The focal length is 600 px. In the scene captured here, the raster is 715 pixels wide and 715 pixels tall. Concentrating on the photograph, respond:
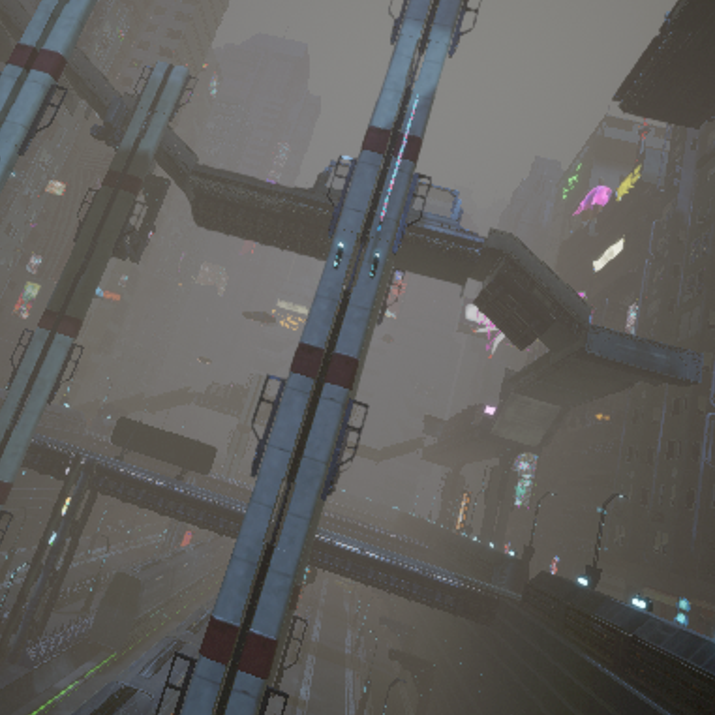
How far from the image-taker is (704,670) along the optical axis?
18305 mm

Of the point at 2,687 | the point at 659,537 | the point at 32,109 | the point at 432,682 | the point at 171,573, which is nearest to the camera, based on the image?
the point at 32,109

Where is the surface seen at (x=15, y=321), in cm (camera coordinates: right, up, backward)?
(-4004, 441, -6686)

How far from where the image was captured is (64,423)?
61202 millimetres

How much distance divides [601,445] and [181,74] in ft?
162

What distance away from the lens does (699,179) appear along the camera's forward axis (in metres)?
48.0

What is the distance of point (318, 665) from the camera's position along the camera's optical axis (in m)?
56.2

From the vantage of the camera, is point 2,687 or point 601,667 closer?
point 601,667

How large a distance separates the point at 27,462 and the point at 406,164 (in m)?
31.2

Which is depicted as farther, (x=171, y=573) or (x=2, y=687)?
(x=171, y=573)

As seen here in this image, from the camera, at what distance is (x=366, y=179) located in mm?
22185

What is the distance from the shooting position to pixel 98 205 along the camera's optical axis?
33.1 metres

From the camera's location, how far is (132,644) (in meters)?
47.8

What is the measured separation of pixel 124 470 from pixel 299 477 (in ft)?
69.1

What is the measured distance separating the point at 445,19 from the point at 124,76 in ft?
214

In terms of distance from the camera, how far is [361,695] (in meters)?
50.1

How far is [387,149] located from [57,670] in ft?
122

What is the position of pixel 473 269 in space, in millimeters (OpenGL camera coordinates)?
(7195, 5850, -38455)

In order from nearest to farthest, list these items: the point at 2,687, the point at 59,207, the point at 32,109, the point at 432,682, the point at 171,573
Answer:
the point at 32,109 < the point at 2,687 < the point at 432,682 < the point at 171,573 < the point at 59,207

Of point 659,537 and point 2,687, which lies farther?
point 659,537

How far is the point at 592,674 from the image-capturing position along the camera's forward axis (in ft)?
77.2

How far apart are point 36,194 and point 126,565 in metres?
42.6

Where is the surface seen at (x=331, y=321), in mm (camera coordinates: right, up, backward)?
(-1019, 1378, -21044)
